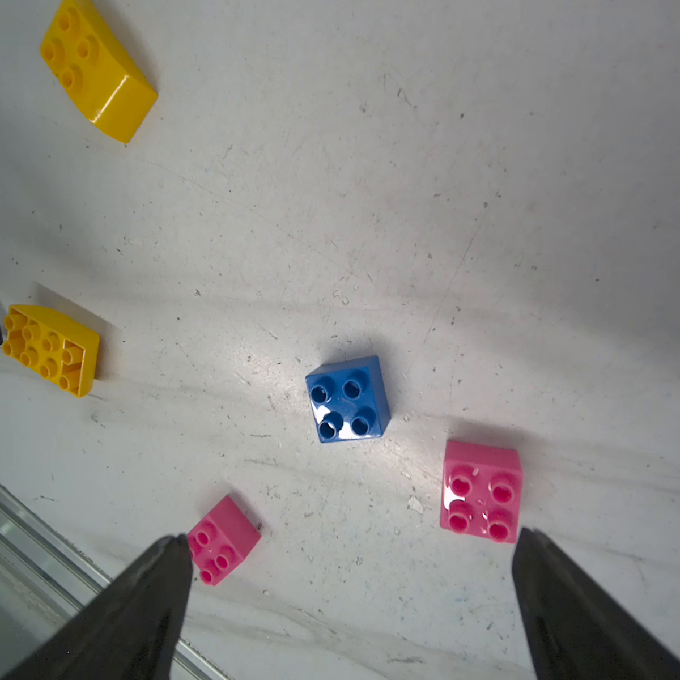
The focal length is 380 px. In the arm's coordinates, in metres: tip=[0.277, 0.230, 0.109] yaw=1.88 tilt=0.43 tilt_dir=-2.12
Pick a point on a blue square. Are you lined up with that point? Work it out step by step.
Blue square: pixel (348, 399)
Going straight down, the gripper lands at: (407, 422)
Offset right in the image ≈ -0.023 m
Offset up in the image ≈ 0.016 m
Image right, in the arm's axes = (cos(yaw), sin(yaw)) = (cos(1.88), sin(1.88)) = (-0.304, 0.953)
Image up, in the arm's axes = (-sin(yaw), cos(yaw)) = (-0.953, -0.304)
Move = offset right · image right + offset up · image up = -0.023 · (-0.304, 0.953) + 0.016 · (-0.953, -0.304) = (-0.008, -0.027) m
New position = tip + move = (0.277, 0.230) + (-0.008, -0.027) = (0.269, 0.203) m
Length of the move = √((-0.008)² + (-0.027)²) = 0.028 m
Lined up (within 0.02 m)? 0.028 ≥ 0.02, so no
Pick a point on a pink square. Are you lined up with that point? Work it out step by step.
Pink square: pixel (482, 492)
Going straight down, the gripper lands at: (407, 422)
Offset right in the image ≈ 0.035 m
Offset up in the image ≈ -0.019 m
Image right, in the arm's axes = (cos(yaw), sin(yaw)) = (cos(1.88), sin(1.88)) = (-0.304, 0.953)
Image up, in the arm's axes = (-sin(yaw), cos(yaw)) = (-0.953, -0.304)
Move = offset right · image right + offset up · image up = 0.035 · (-0.304, 0.953) + (-0.019) · (-0.953, -0.304) = (0.007, 0.039) m
New position = tip + move = (0.277, 0.230) + (0.007, 0.039) = (0.284, 0.269) m
Length of the move = √(0.007² + 0.039²) = 0.040 m
Lined up (within 0.02 m)? 0.040 ≥ 0.02, so no
